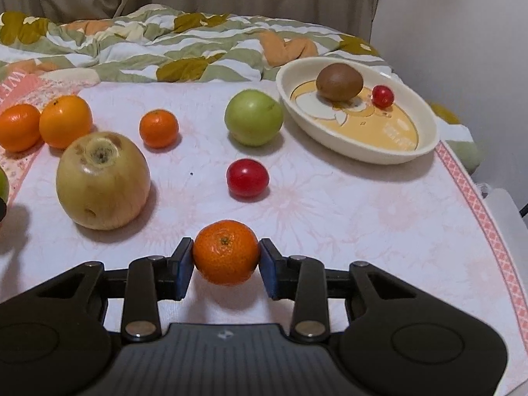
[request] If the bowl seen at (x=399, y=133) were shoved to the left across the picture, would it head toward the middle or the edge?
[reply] The middle
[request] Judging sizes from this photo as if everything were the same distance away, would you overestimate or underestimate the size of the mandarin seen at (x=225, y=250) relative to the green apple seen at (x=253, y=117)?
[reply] Overestimate
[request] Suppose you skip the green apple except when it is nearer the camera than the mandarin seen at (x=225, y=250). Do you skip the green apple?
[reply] Yes
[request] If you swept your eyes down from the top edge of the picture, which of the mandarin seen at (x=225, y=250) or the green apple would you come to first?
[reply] The green apple
